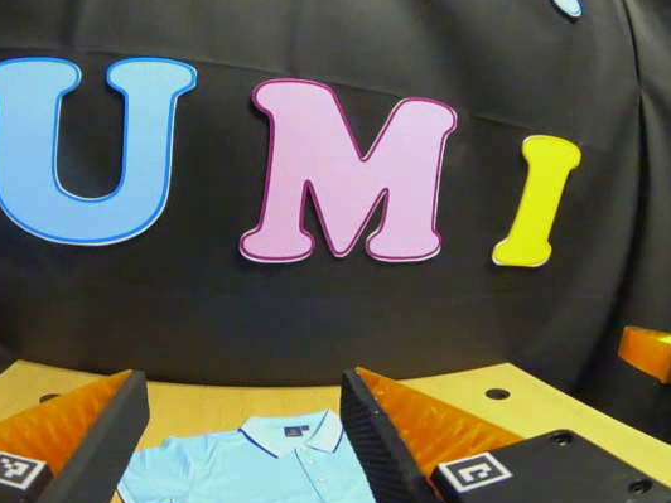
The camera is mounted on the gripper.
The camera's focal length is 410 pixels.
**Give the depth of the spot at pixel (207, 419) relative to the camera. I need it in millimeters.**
596

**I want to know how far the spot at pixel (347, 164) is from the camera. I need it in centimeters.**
61.1

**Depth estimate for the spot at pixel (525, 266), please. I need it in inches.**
31.3

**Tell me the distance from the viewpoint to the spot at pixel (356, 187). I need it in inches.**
24.6

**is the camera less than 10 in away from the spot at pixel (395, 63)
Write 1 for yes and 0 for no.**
0

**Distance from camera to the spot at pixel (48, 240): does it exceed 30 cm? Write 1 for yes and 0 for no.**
1

